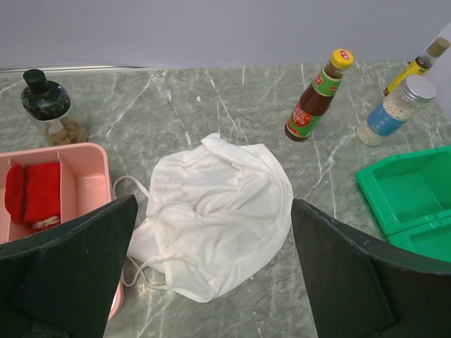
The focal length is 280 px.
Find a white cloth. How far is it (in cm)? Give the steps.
Location: (211, 211)
Edges: (203, 302), (218, 133)
Span in the image = √((218 - 203)² + (302 - 133)²) = 170 px
Actual span ≈ 28.5 cm
Depth = focal length · actual span / span in the image = 280 · 28.5 / 170 = 46.9 cm
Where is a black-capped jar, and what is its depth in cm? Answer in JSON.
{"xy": [48, 105], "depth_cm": 37.9}
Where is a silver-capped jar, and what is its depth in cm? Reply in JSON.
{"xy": [394, 109], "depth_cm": 49.5}
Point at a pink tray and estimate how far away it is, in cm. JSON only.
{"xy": [77, 176], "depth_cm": 43.9}
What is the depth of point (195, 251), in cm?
40.0
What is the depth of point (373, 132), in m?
0.55
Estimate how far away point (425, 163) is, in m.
0.53
